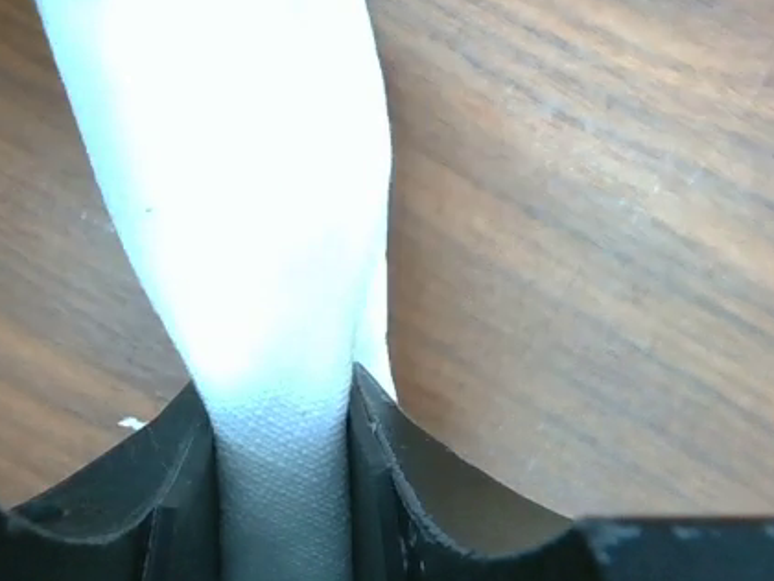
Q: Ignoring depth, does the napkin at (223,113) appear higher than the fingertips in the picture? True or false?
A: true
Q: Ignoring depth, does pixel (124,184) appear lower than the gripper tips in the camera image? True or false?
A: false
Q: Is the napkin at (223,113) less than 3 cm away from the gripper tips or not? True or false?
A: false
